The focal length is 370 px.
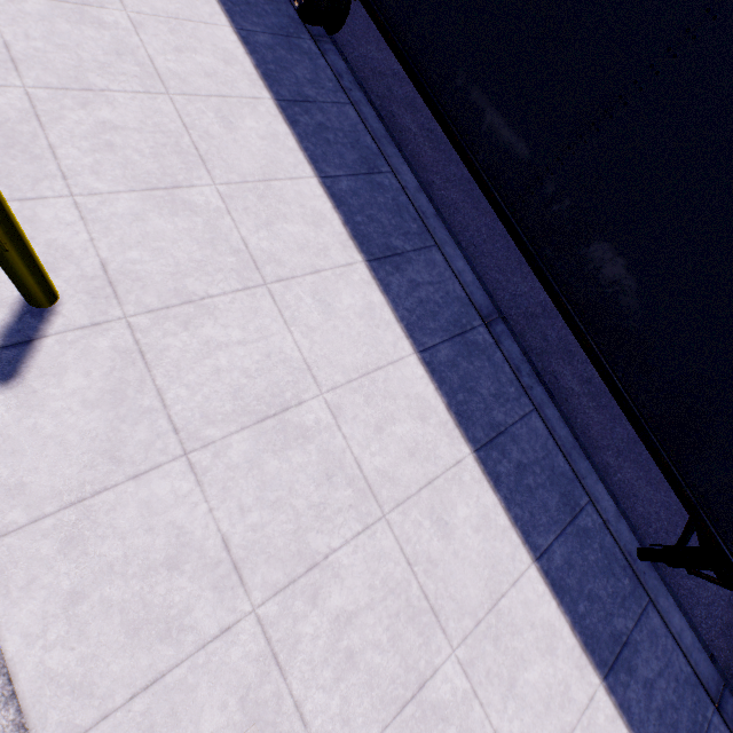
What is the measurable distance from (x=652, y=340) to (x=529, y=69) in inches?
109

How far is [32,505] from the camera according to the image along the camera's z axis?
2.39m

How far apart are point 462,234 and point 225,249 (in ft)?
12.1

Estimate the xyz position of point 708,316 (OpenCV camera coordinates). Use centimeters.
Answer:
(281, -41, 302)

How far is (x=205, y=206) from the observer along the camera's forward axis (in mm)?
3729

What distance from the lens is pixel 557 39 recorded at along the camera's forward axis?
3184mm

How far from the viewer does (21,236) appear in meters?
2.24

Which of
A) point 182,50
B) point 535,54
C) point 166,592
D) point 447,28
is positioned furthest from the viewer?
point 182,50

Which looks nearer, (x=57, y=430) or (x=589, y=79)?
(x=57, y=430)

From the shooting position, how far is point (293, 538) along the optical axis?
296 centimetres

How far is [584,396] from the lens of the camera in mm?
5539

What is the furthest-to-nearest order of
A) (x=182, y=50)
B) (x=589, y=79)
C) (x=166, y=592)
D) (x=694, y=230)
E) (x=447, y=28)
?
1. (x=182, y=50)
2. (x=447, y=28)
3. (x=589, y=79)
4. (x=694, y=230)
5. (x=166, y=592)

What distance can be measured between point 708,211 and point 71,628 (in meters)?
5.28

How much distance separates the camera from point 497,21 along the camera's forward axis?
350 centimetres

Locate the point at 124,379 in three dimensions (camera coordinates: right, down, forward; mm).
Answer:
(-1896, 103, 2869)

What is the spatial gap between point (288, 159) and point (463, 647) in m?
5.41

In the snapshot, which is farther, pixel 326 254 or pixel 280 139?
pixel 280 139

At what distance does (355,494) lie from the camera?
130 inches

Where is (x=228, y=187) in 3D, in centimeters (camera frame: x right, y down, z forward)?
(-148, -192, 393)

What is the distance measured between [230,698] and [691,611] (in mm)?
5808

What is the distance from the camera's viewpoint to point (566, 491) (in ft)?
14.2

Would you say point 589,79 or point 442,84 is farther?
point 442,84

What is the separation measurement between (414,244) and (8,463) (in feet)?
14.5
